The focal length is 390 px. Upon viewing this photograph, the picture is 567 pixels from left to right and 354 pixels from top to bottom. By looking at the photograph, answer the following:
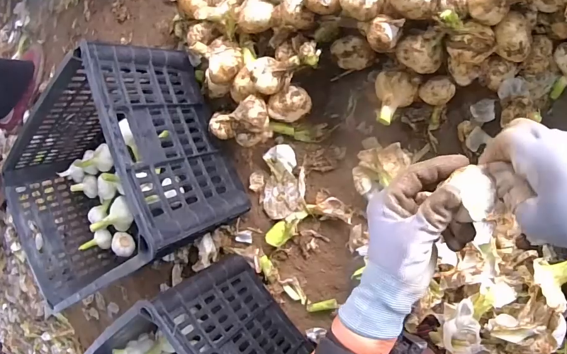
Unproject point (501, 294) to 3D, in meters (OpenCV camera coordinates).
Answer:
(0.259, 0.152, 0.409)

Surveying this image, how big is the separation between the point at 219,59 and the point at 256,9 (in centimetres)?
8.7

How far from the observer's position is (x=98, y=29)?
0.78m

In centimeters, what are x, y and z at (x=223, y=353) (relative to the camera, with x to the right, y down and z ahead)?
(-9.8, 24.6, 50.9)

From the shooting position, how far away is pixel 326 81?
1.793ft

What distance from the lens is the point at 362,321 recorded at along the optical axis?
0.30m

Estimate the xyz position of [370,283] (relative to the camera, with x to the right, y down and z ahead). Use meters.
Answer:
(0.068, 0.089, 0.308)

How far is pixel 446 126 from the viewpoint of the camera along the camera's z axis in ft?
1.57

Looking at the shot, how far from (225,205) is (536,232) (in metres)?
0.43

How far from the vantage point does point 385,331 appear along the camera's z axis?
0.994 ft

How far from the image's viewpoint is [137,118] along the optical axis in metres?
0.50

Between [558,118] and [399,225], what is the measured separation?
321 millimetres

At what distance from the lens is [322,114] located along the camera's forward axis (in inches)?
21.99

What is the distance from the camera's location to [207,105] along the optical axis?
0.64 m

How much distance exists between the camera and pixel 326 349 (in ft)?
1.02
